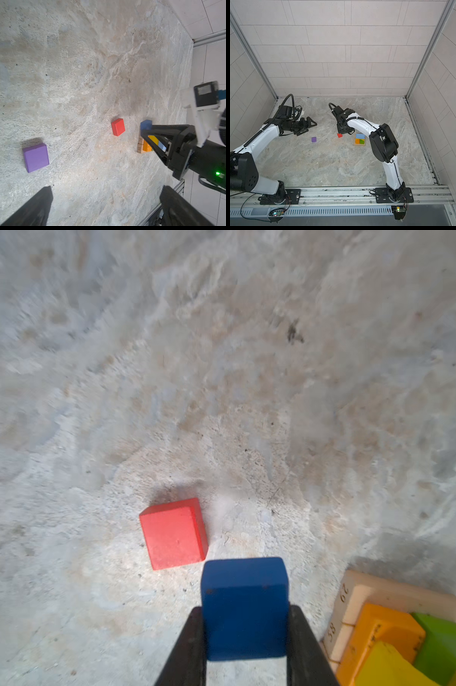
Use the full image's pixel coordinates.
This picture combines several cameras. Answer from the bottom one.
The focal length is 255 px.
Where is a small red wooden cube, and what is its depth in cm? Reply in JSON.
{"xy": [172, 534], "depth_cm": 13.7}
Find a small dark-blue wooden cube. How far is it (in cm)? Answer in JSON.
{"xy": [245, 609], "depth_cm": 8.7}
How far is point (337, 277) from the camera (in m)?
0.128
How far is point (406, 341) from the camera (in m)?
0.135
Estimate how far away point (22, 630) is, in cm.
16.2
